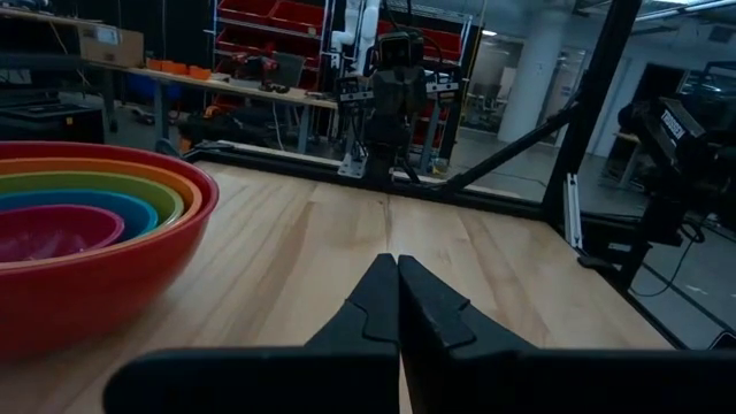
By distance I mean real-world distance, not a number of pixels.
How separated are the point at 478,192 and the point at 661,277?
2.786m

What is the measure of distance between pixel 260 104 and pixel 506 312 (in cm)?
334.4

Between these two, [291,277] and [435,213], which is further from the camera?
[435,213]

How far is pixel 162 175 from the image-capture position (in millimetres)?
381

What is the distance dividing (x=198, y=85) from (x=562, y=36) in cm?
476.4

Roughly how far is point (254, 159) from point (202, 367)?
79.2 centimetres

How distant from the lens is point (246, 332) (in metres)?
0.337

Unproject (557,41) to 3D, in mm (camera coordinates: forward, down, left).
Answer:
(5032, -2301, -2544)

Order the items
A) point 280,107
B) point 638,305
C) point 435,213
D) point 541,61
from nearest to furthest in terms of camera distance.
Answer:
point 638,305 < point 435,213 < point 280,107 < point 541,61

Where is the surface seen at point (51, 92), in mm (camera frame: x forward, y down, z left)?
(2901, -931, 2516)

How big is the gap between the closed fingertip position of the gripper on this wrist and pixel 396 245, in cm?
45.4

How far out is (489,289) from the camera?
48.7cm

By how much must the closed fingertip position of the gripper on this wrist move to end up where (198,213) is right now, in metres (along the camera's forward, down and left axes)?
(0.200, -0.017, 0.154)

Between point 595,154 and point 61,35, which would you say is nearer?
point 61,35

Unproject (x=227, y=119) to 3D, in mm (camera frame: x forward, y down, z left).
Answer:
(2841, -702, 1098)

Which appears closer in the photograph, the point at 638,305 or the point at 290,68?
the point at 638,305

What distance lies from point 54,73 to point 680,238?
14.583ft

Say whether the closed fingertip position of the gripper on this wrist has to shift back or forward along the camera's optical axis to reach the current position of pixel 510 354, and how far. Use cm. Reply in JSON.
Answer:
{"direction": "back", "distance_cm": 7.1}

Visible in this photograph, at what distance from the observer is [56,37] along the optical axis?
324.8 cm

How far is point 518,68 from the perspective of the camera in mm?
5134

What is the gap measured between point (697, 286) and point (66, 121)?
4.350 m

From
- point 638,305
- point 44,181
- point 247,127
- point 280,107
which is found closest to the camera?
point 44,181

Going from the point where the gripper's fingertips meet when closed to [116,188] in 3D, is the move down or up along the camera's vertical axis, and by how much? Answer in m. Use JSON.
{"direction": "up", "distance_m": 0.042}

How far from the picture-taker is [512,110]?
17.353 feet

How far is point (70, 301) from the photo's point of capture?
22.8cm

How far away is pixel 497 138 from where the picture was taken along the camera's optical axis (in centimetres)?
535.7

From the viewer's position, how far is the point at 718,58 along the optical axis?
5042 mm
